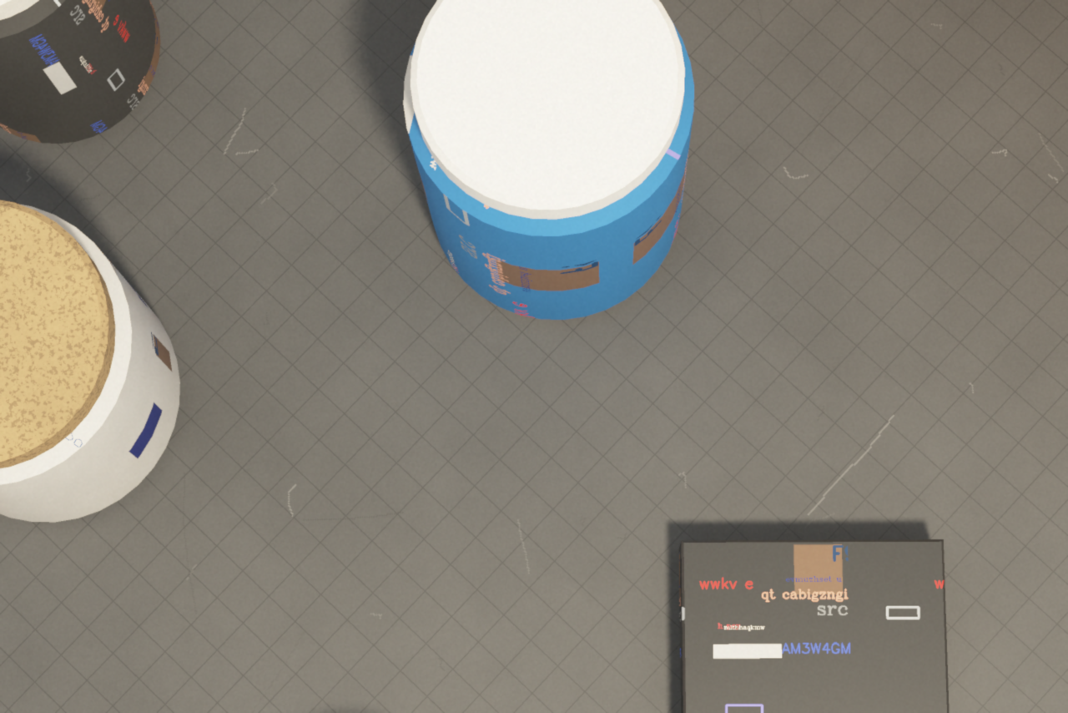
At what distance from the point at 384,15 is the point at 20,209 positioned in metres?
0.18

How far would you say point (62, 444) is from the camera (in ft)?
2.44

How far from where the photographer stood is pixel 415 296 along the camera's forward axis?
2.789ft

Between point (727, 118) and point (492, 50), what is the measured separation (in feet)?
0.54

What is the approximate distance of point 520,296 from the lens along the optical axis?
0.81m

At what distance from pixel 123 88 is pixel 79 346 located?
0.14 m

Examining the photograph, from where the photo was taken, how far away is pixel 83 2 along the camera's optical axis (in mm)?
762

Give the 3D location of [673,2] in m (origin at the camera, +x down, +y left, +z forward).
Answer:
(-0.125, -0.049, 0.868)

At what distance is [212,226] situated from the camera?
0.86 m

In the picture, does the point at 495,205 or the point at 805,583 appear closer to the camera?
the point at 495,205

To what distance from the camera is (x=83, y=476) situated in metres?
0.78

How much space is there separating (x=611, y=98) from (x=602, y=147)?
0.048 feet

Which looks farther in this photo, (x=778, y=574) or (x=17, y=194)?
(x=17, y=194)

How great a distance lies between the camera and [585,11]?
715 millimetres

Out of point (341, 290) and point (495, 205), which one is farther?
point (341, 290)

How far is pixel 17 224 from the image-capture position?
2.430 ft

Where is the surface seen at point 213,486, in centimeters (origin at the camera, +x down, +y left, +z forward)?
(4.4, 11.0, 83.9)
